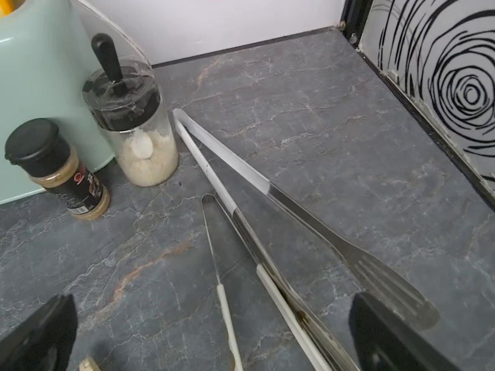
After giving the photo a quarter turn to the left, is the gripper above or below the spice jar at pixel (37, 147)?
Above.
If a perception system reported the spice jar's side relative to the gripper in the camera view with left and right swapped by a bug, which side would it report, left or right?
Right.
